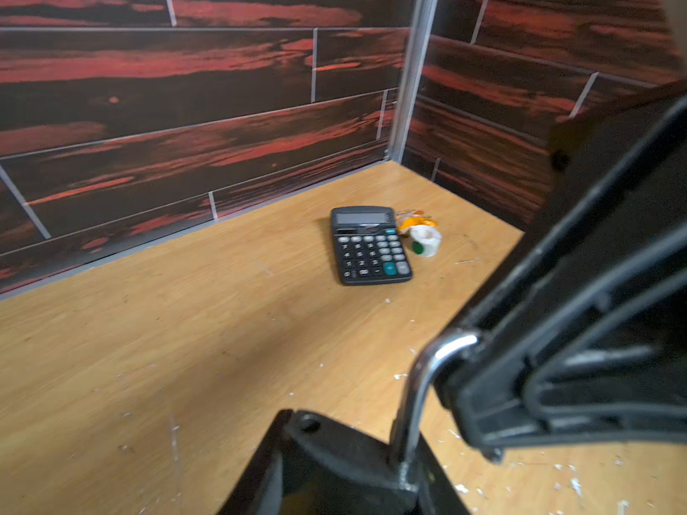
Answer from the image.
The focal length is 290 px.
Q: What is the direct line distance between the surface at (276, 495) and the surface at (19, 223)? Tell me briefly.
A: approx 0.512 m
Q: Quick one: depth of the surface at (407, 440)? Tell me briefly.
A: The depth is 0.060 m.
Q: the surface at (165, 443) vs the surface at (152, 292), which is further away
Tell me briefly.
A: The surface at (152, 292), I'd say.
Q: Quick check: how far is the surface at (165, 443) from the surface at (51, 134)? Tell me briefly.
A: Approximately 0.359 m.
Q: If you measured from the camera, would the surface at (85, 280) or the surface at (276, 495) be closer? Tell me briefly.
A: That would be the surface at (276, 495).
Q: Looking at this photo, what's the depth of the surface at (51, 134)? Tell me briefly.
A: I'd estimate 0.345 m.
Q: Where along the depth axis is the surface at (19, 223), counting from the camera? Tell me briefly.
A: 0.369 m or so.
